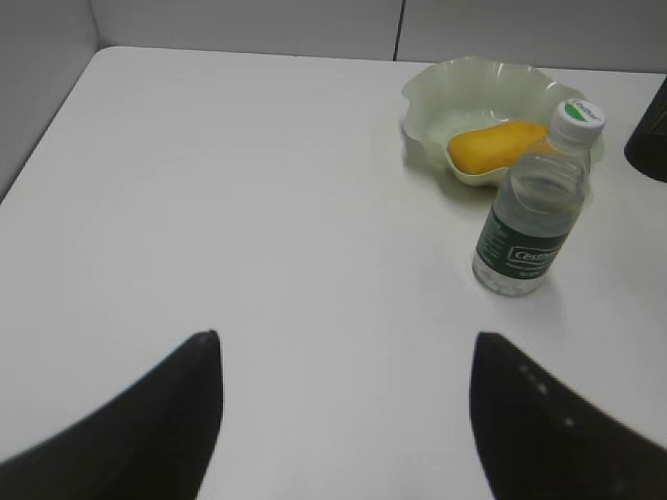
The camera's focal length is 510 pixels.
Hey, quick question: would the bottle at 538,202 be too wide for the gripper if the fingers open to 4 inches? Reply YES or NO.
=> NO
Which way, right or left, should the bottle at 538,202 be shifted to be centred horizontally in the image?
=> left
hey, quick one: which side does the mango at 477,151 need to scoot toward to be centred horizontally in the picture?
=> left
